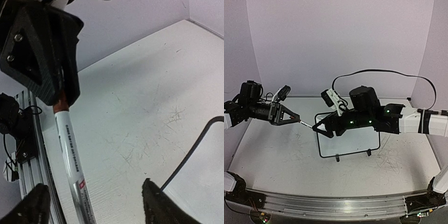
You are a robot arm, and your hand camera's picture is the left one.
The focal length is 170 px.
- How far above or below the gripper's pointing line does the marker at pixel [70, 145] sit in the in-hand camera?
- 2.2 centimeters up
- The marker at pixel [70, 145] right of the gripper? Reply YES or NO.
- NO
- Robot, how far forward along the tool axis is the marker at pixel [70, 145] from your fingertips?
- 1.7 centimeters
